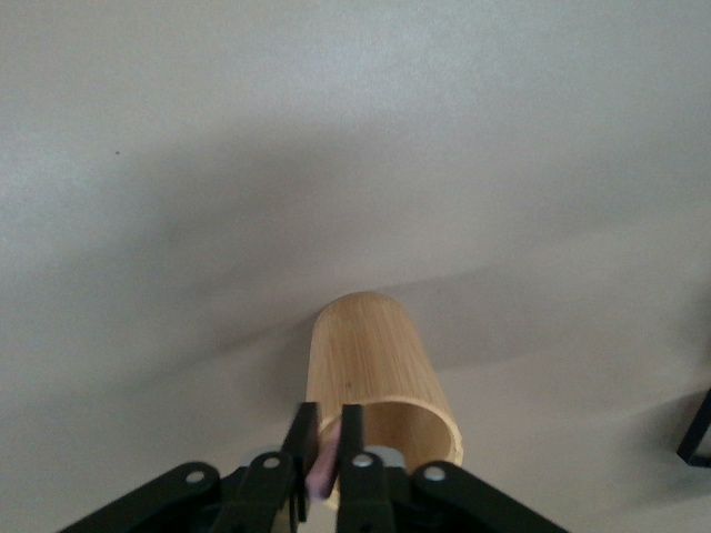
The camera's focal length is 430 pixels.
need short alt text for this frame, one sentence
A black robot gripper reaches over a pale surface toward an open wooden cylinder lying on its side.
what is distance of the point at pixel (324,471) to the camera
(Unit: m) Roughly is fine. Answer in JSON.
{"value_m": 0.13}
For the surface at (256,301) and the surface at (140,76), whose distance to the camera is larger? Answer in JSON.
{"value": "surface at (256,301)"}
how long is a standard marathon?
A standard marathon is 42.195 km, about 26.2 miles.
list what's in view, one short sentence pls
A black gripper, a hollow light-wood cylinder, a small pink object at the jaws, and part of a black object at the right edge, all over a pale surface.
Estimate the distance between the camera and the surface at (217,426). (Unit: m) Roughly is fine. Answer in JSON.
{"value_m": 0.35}
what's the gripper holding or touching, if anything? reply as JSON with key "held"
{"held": "small pink object"}
How far is the surface at (224,431) beyond the surface at (127,258) as seen from the camera in m? Roughly is fine. Answer in JSON.
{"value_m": 0.06}
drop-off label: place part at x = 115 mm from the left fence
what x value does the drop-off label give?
115 mm
